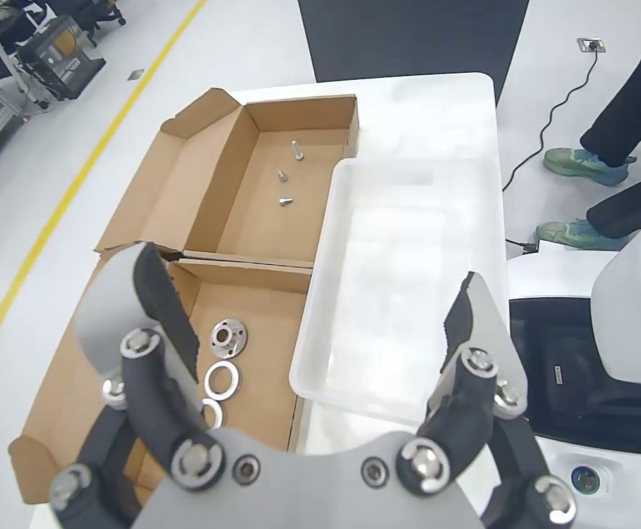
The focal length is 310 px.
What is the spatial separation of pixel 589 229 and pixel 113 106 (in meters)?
2.980

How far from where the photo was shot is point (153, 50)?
245.4 centimetres

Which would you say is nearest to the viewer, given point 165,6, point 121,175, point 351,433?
point 351,433

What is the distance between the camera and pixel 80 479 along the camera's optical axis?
0.063m

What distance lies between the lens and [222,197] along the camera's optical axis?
1.692 feet

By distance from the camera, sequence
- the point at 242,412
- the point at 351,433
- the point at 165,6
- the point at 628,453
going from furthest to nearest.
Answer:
the point at 165,6, the point at 628,453, the point at 242,412, the point at 351,433

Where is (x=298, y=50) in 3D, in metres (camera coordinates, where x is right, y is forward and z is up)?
(-0.154, 2.025, 1.481)

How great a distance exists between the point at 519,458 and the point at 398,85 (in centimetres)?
66.1

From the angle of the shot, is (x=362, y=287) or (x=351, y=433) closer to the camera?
(x=351, y=433)

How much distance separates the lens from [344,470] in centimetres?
6.0

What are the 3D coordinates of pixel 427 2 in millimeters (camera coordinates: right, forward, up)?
(349, 933, 846)

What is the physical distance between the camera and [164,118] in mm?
1978

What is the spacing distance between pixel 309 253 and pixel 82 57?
3415mm

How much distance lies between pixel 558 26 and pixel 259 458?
2465 mm

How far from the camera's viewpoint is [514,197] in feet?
4.045

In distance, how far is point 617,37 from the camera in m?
1.478

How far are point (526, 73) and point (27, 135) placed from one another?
358.1 cm

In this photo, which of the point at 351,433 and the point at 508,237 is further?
the point at 508,237

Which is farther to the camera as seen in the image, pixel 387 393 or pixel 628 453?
pixel 628 453

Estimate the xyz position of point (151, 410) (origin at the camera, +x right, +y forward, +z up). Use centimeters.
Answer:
(-4.0, 6.9, -3.5)

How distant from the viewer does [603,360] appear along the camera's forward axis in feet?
1.193

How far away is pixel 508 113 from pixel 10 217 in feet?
10.011

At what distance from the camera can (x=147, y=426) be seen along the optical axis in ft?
0.222
